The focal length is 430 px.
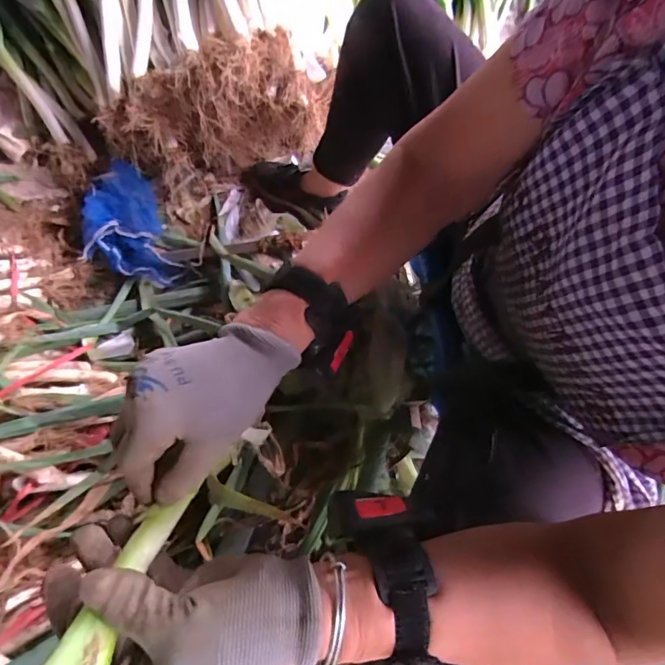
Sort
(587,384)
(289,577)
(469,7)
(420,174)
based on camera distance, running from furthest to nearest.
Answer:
(469,7) > (420,174) > (587,384) > (289,577)

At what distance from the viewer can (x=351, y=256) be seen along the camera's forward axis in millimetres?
320

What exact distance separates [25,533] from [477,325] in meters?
0.63

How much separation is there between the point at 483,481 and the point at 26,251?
0.91 metres

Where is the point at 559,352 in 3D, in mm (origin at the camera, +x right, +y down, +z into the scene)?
(150, 13, 285)

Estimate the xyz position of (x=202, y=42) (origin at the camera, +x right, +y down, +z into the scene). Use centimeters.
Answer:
(-23.2, -51.7, 76.9)

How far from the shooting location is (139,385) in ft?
0.84

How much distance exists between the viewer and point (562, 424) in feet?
1.29

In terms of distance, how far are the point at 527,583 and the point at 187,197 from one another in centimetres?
89.1

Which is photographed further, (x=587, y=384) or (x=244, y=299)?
(x=244, y=299)

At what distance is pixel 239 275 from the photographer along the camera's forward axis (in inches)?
33.26

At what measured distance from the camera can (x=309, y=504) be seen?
640mm

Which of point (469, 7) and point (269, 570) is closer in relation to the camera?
point (269, 570)

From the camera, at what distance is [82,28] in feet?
3.13

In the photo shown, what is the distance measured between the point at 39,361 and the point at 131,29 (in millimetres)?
753

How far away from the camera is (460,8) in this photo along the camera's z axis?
3.578ft

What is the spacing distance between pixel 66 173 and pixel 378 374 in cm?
78.4

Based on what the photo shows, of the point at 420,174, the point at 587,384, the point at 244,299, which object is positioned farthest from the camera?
the point at 244,299

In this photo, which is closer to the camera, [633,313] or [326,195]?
[633,313]

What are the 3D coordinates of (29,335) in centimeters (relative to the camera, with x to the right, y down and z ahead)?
(-46.4, 0.4, 66.0)

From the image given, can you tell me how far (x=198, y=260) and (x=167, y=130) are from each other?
26.3cm

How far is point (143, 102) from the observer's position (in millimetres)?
797

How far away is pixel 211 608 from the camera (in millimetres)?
216
